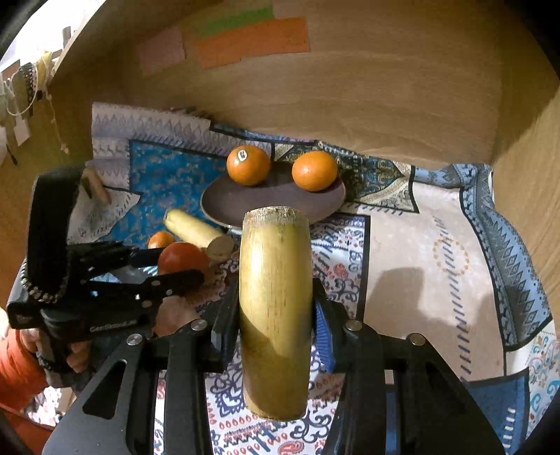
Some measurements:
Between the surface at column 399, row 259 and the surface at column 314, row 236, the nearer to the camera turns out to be the surface at column 399, row 259.
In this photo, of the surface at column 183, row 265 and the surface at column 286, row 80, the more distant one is the surface at column 286, row 80.
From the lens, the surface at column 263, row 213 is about 101 mm away.
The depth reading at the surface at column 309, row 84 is 272 mm.
